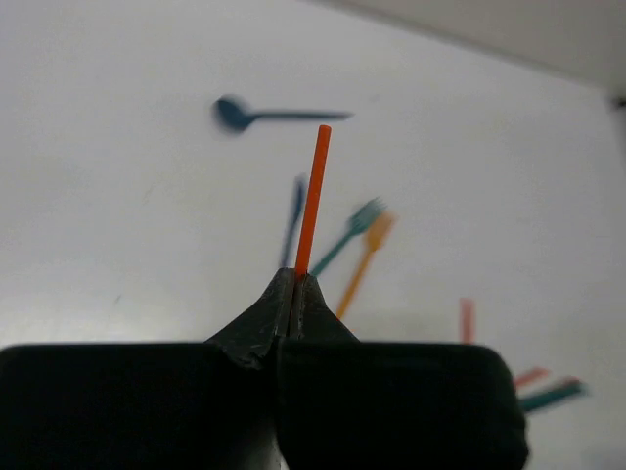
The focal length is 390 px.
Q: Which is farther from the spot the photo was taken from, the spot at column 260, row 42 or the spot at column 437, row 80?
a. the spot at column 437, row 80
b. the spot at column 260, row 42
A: a
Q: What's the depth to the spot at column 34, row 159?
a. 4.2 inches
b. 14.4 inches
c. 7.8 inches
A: b
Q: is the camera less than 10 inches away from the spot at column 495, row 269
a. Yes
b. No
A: b
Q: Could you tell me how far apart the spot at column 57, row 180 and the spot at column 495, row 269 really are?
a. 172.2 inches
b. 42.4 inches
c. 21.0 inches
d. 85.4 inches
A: c
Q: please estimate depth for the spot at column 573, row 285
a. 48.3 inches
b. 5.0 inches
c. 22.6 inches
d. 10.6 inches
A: c
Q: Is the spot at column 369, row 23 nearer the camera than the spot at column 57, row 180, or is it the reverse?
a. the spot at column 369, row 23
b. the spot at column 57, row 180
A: b
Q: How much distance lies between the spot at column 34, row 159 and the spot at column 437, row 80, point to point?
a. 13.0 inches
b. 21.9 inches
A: b
